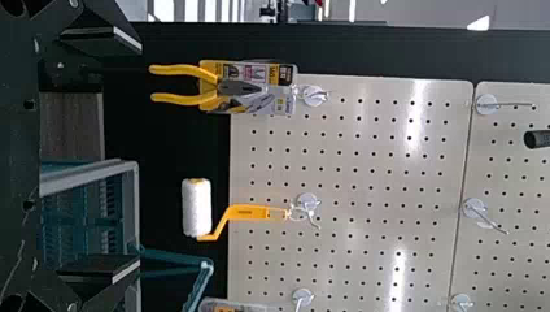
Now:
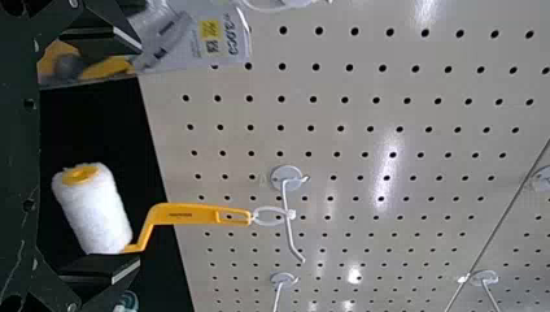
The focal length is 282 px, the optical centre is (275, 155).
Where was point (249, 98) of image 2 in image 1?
[287, 150]
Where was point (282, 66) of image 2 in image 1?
[305, 133]
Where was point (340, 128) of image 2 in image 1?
[338, 169]
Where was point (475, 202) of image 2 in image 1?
[431, 226]
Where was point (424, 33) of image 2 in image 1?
[376, 119]
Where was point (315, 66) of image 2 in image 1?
[323, 134]
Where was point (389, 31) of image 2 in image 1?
[359, 118]
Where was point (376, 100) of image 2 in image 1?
[357, 153]
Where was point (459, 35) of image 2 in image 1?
[394, 121]
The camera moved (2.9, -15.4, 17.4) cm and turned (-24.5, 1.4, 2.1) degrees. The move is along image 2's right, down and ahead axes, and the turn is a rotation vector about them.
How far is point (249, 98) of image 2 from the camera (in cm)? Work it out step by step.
Match in image 1: (287, 150)
Lens distortion: small
With the camera's turn undone = (287, 150) rotated by (24.5, -1.4, -2.1) degrees = (278, 20)
Parallax in y = 20 − 98 = -78 px
Pixels from centre = 20 − 155 = -135 px
Depth = (focal length × move down − pixels from centre × move ahead) ÷ parallax = (282 × (-15.4) − (-135) × 17.4) ÷ (-78) = (-4342.8 − (-2349)) ÷ (-78) = -1993.8 ÷ (-78) = 25.6 cm
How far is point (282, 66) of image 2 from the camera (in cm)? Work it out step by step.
Match in image 1: (305, 133)
Lens distortion: small
With the camera's turn undone = (305, 133) rotated by (24.5, -1.4, -2.1) degrees = (298, -2)
Parallax in y = -2 − 66 = -68 px
Pixels from centre = -2 − 155 = -157 px
Depth = (focal length × move down − pixels from centre × move ahead) ÷ parallax = (282 × (-15.4) − (-157) × 17.4) ÷ (-68) = (-4342.8 − (-2731.8)) ÷ (-68) = -1611 ÷ (-68) = 23.7 cm
